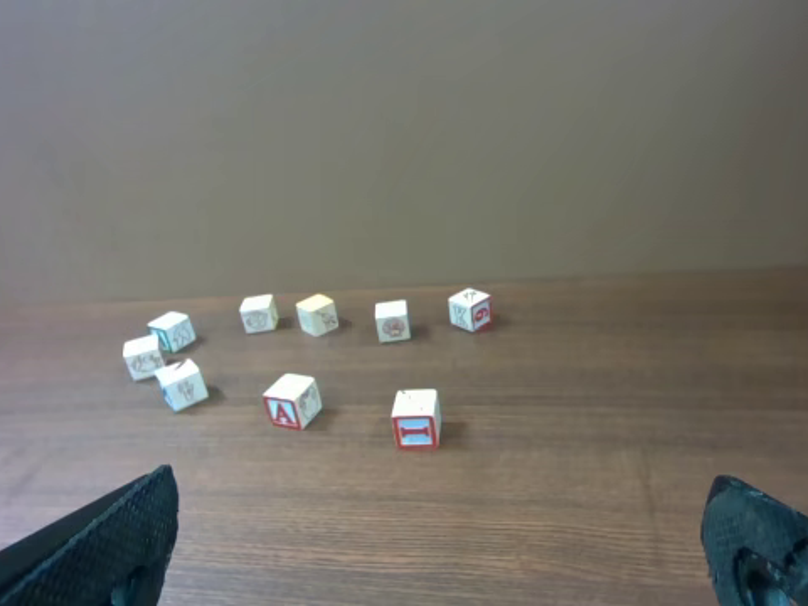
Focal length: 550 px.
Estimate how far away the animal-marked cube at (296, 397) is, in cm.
42.9
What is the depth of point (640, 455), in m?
0.35
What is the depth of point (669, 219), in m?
0.57
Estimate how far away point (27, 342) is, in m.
0.62
